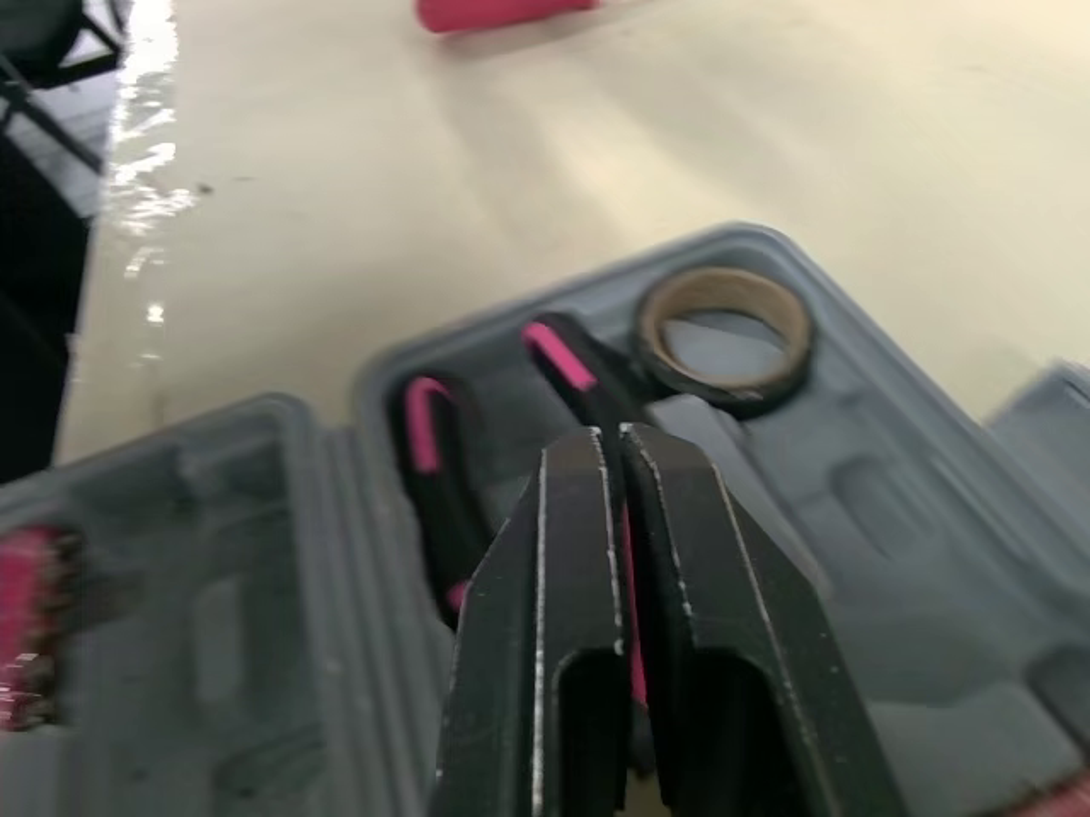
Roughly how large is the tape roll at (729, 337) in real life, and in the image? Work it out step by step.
Real size ≈ 4.1 cm
Opposite edges: (642, 300), (806, 371)
Size in the image = √((806 - 642)² + (371 - 300)²) = 179 px
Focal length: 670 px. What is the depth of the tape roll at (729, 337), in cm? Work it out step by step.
Depth = focal length · real size / size in the image = 670 · 4.1 / 179 = 15.3 cm
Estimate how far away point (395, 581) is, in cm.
12.6
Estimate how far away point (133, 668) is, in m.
0.13
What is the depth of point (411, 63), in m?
0.31
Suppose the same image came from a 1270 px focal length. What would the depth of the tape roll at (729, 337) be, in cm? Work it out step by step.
Depth = focal length · real size / size in the image = 1270 · 4.1 / 179 = 29.1 cm
